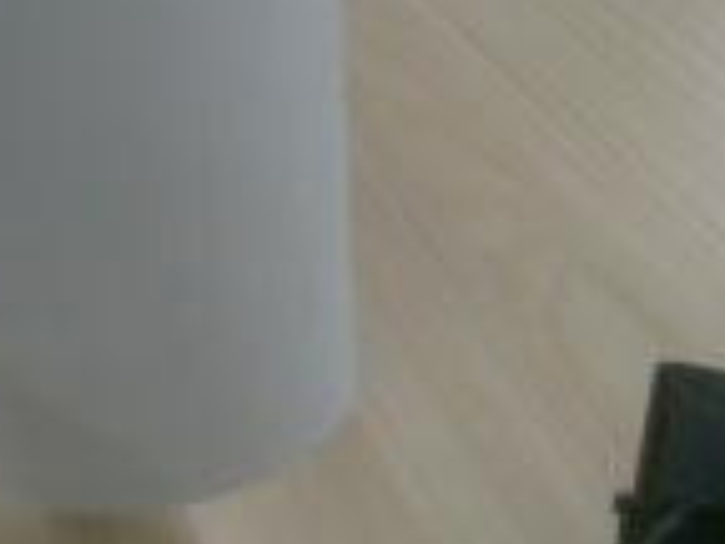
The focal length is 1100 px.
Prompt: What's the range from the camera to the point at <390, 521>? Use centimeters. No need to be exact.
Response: The distance between the lens and the point at <390, 521> is 19 centimeters.

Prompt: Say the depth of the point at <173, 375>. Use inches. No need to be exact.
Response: In this image, the depth of the point at <173, 375> is roughly 5 inches.

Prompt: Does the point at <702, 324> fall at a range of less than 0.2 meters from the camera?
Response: No.

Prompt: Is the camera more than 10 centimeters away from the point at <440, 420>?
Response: Yes.

